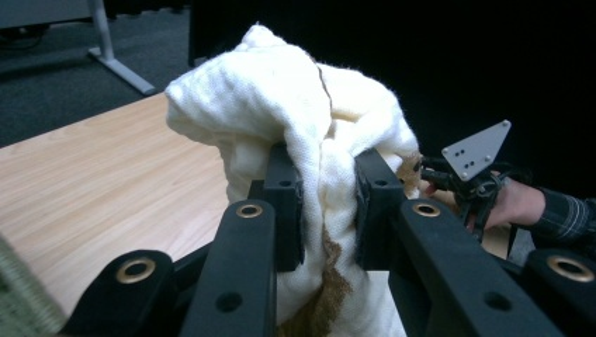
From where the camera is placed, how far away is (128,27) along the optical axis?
6.732ft

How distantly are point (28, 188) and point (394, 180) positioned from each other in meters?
0.431

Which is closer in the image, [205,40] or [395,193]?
[395,193]

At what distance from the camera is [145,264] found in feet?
0.201

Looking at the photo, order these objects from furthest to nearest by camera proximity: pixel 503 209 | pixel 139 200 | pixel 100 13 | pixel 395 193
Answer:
pixel 100 13 → pixel 503 209 → pixel 139 200 → pixel 395 193

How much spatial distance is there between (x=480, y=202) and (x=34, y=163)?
56.7 cm

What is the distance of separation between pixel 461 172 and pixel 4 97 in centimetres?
182.3

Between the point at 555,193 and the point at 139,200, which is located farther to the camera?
the point at 555,193

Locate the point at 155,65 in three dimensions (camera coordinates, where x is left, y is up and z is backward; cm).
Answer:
(83.9, 60.9, -178.4)

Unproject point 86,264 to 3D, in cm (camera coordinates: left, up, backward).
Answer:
(21.4, -9.7, -30.6)

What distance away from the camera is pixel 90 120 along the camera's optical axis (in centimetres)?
45.1

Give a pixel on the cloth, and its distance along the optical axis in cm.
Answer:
(281,106), 9.2 cm

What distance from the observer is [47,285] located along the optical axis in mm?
285

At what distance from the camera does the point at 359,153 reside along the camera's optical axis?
0.323 feet

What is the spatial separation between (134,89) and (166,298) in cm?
180.4

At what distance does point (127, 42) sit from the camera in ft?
6.214

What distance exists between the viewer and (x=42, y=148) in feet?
1.300

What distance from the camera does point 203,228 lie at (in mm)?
367
